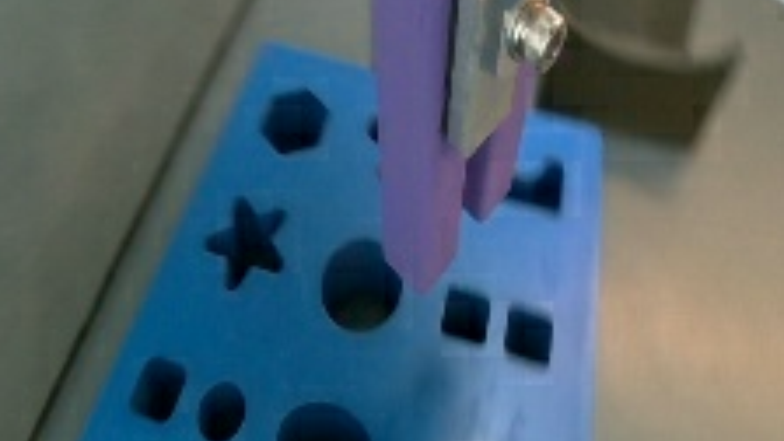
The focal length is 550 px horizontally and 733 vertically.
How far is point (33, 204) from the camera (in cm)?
30.3
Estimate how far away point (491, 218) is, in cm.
31.0
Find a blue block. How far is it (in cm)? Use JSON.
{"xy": [274, 330], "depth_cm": 27.5}
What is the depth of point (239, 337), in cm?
27.3
